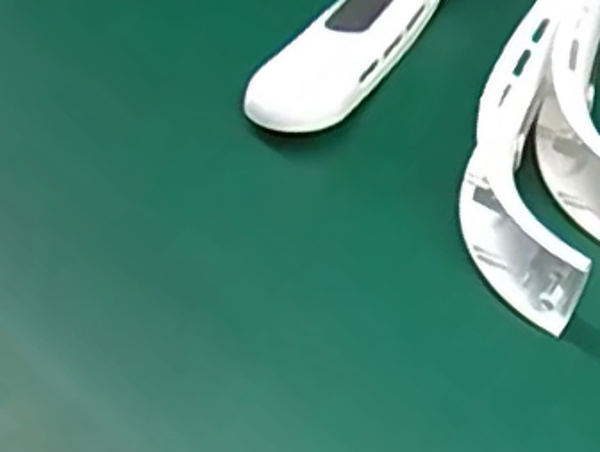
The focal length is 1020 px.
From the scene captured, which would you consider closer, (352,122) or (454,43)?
(352,122)

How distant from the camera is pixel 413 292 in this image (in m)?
0.421

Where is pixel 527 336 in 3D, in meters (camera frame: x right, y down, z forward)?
(0.089, 0.044, 0.396)

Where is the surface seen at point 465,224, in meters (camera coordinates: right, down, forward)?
(0.070, -0.001, 0.430)

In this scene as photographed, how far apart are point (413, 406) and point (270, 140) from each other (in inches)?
6.79

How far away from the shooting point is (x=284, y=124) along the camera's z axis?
19.22 inches

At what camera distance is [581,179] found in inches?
17.58

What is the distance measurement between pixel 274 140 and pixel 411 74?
0.307 feet

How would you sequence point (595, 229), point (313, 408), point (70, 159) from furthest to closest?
point (70, 159)
point (595, 229)
point (313, 408)

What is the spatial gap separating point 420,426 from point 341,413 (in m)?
0.030

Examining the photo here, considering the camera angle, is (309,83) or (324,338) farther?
(309,83)

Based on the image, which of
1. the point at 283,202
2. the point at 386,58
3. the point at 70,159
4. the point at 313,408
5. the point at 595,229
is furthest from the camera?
the point at 70,159

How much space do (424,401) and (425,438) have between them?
17 mm

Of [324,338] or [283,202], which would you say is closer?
[324,338]

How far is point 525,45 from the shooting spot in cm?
45.7

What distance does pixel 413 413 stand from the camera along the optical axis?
382 mm

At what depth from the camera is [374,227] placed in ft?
1.495

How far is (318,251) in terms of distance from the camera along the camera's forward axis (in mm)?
456

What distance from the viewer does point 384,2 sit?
55.2 centimetres

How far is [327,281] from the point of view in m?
0.438

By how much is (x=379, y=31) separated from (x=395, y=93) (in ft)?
0.113

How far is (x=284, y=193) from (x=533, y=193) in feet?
0.392

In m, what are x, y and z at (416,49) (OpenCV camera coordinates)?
(0.065, -0.099, 0.563)
